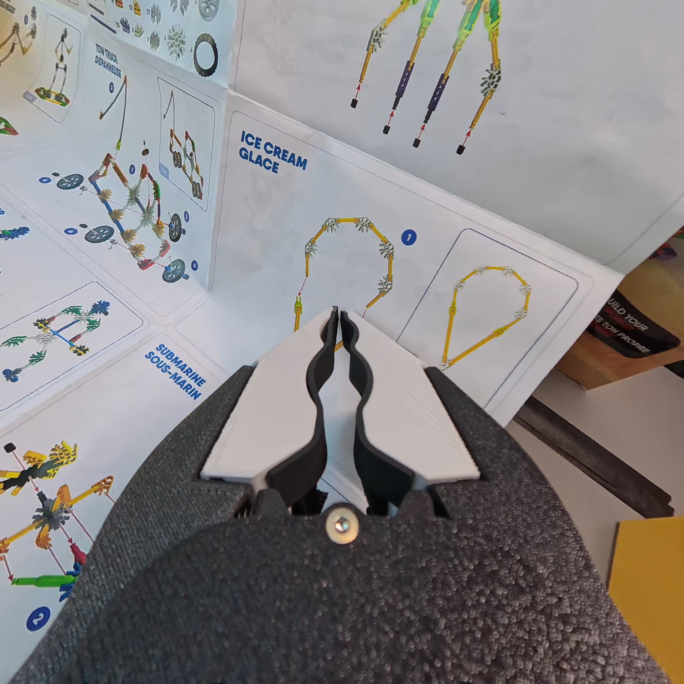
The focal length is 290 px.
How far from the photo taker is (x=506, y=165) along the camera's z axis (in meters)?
0.112

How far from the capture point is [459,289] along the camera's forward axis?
0.131 meters

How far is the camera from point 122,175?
21.2cm

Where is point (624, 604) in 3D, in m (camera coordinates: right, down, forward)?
(0.156, 0.145, 0.158)

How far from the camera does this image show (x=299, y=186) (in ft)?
0.481

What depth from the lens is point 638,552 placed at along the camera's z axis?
17.7cm

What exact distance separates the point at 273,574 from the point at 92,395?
6.10 inches

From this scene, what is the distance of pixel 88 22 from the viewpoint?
201 millimetres

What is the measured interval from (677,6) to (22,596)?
0.291 meters

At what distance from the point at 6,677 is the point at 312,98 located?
0.250 meters

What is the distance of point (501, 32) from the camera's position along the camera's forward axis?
3.88 inches

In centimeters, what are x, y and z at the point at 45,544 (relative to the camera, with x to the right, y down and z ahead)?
(-12.1, 8.3, 11.7)

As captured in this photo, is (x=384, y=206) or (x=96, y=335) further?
(x=96, y=335)

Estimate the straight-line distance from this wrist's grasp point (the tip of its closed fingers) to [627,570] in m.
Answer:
0.230

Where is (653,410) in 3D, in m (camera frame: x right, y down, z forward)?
(0.292, 0.065, 0.269)

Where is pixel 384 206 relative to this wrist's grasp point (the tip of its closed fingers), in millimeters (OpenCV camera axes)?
(20, -49, -19)

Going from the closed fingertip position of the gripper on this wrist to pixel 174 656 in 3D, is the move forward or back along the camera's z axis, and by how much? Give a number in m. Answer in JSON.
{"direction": "back", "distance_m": 0.114}

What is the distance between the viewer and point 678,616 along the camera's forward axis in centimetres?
13.7

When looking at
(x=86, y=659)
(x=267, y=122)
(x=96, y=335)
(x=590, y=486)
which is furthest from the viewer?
(x=590, y=486)

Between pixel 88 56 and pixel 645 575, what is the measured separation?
19.82 inches

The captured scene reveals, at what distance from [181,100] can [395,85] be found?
132 mm

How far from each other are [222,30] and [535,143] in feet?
0.481

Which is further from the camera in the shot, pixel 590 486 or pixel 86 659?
pixel 590 486

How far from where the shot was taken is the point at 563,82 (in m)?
0.097

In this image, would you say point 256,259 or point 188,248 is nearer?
point 256,259

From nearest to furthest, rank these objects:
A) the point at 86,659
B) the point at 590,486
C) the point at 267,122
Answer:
the point at 86,659 < the point at 267,122 < the point at 590,486

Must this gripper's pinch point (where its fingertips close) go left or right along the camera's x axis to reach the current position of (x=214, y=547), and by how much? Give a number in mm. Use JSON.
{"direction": "left", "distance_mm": 22}
